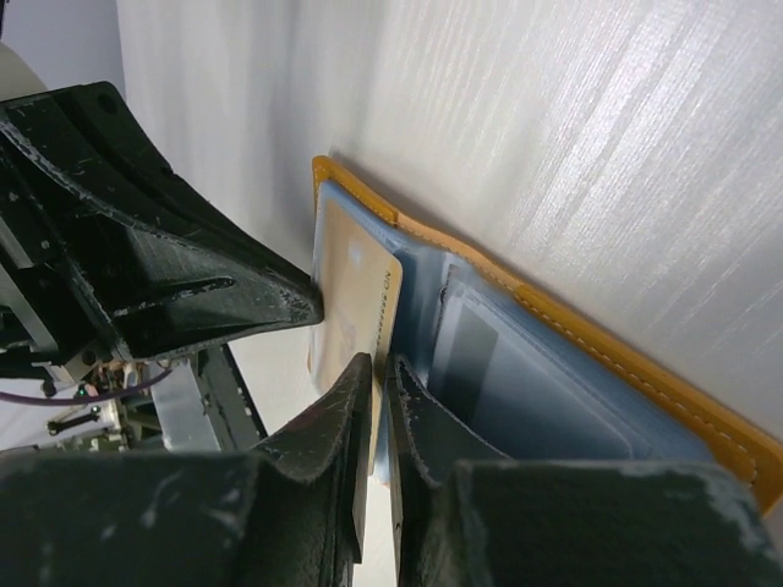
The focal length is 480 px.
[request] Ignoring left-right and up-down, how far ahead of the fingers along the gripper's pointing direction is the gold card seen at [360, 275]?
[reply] About 1.9 centimeters along the axis.
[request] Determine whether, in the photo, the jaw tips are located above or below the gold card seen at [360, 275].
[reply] The jaw tips appear below the gold card seen at [360, 275] in the photo.
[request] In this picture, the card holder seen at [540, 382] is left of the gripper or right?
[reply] The answer is right.
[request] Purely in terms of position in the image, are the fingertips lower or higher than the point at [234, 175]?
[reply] The fingertips are lower in the image.
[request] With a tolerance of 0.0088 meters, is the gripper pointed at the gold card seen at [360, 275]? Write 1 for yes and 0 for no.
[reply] 0
